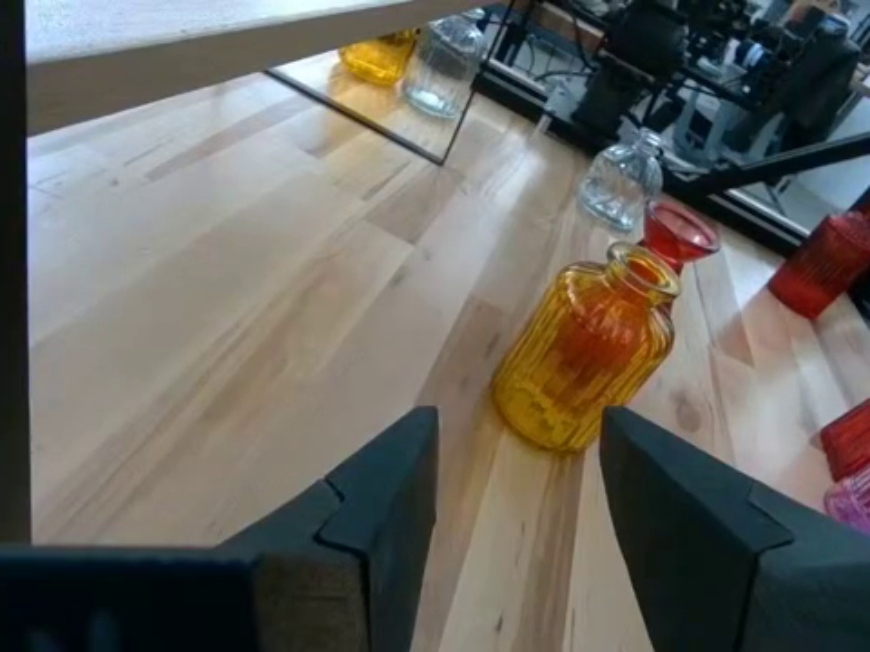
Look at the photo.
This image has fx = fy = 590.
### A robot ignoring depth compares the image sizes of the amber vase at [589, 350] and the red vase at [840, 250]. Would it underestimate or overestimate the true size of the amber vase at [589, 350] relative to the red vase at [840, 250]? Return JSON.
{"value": "overestimate"}

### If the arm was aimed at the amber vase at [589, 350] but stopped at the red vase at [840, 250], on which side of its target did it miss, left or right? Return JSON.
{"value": "right"}

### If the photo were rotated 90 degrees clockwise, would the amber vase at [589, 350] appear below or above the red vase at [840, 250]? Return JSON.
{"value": "above"}

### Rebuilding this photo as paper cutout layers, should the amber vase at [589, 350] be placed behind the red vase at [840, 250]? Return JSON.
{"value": "no"}

